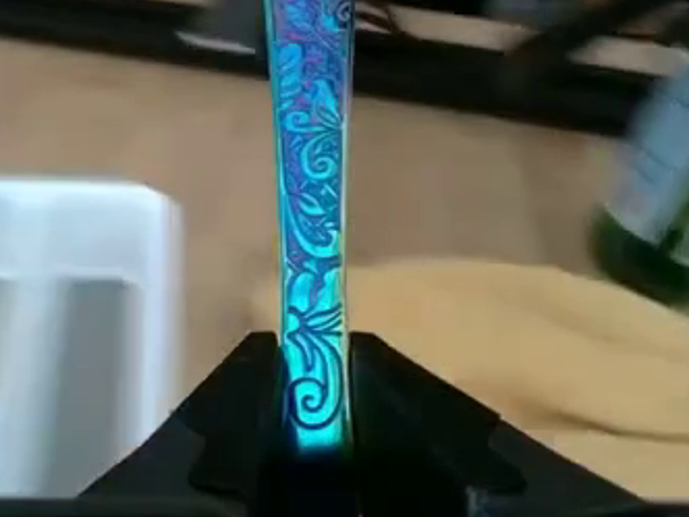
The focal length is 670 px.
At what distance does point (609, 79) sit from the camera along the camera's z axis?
0.58 meters

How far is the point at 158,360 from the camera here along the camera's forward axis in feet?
0.76

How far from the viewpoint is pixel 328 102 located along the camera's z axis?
0.12 m

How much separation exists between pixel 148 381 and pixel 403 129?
321 millimetres

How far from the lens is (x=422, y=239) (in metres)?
0.40

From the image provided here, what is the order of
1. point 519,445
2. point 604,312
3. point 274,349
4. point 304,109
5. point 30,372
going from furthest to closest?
point 604,312
point 30,372
point 304,109
point 274,349
point 519,445

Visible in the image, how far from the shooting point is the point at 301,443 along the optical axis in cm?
9.3

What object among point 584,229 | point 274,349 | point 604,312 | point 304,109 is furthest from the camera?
point 584,229

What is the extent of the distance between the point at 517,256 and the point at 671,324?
9.1 centimetres

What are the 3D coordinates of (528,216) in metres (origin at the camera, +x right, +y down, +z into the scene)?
(0.111, -0.026, 0.443)

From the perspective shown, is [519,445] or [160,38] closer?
[519,445]

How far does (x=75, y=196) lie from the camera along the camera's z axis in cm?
29.0

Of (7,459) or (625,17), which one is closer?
(7,459)

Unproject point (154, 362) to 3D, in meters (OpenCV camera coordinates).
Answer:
(-0.068, 0.037, 0.235)

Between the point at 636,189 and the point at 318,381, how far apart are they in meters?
0.33

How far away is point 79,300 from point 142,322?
3.4cm

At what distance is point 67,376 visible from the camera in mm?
267

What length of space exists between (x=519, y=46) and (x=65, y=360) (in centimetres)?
43.4

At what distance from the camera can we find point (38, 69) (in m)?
0.48

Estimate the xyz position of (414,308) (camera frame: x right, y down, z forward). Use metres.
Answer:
(0.030, 0.022, 0.311)

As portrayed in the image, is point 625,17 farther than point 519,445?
Yes

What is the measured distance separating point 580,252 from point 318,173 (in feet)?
1.12

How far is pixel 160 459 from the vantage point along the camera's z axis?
6.2 cm
